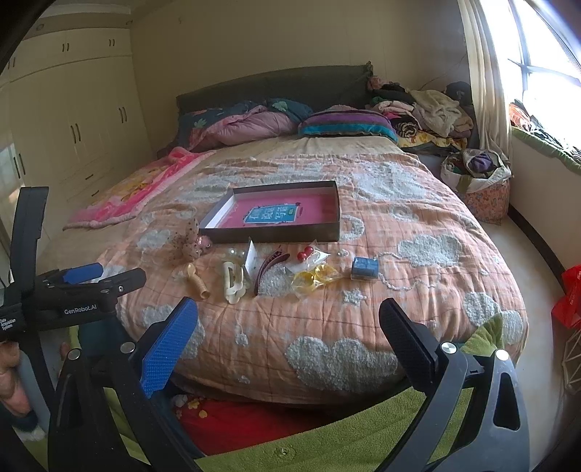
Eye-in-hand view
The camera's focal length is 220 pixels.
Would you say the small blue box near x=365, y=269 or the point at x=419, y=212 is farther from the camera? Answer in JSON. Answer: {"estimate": "point at x=419, y=212"}
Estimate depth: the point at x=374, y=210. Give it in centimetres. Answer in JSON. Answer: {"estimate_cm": 49.0}
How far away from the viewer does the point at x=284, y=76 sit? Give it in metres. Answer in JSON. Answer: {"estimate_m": 1.813}
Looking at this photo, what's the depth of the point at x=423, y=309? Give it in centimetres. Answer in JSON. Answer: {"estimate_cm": 27.3}
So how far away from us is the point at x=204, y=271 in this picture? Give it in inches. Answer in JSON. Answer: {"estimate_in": 15.9}
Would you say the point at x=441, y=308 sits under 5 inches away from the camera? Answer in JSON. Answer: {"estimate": false}
